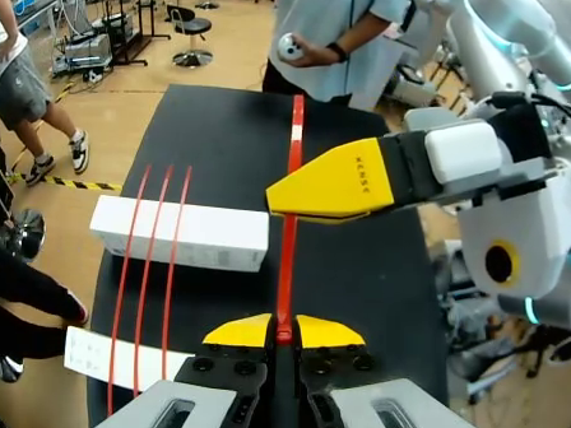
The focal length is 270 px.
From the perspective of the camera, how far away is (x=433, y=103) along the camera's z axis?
2.483 m

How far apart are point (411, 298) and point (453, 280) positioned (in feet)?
2.556

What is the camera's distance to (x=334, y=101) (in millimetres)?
839

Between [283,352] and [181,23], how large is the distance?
2352 millimetres

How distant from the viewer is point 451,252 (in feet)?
3.753

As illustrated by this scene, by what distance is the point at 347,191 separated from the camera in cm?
9.8

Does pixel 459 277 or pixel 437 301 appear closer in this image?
pixel 437 301

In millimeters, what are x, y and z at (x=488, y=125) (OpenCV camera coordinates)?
(83, -35, 83)

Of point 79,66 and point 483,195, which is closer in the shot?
point 483,195

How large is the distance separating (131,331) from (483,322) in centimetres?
145.1

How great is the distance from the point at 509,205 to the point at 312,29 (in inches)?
29.04

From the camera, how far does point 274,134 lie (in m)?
0.658

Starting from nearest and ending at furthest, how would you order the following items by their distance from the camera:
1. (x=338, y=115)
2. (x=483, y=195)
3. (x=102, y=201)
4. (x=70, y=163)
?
(x=483, y=195), (x=102, y=201), (x=338, y=115), (x=70, y=163)

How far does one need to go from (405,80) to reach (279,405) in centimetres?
243.6

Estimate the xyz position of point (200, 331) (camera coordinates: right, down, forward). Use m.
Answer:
(-0.139, 0.196, 0.401)

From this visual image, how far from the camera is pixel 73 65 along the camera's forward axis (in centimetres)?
161.7

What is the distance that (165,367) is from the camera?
27.0 centimetres

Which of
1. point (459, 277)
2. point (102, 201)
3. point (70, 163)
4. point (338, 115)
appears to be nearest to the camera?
point (102, 201)

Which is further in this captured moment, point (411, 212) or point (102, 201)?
point (411, 212)

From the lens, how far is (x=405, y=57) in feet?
6.774

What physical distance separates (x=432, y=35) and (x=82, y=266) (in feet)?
10.169

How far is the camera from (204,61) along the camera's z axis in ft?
6.697

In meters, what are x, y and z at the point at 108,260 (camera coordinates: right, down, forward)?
(-0.325, 0.090, 0.418)
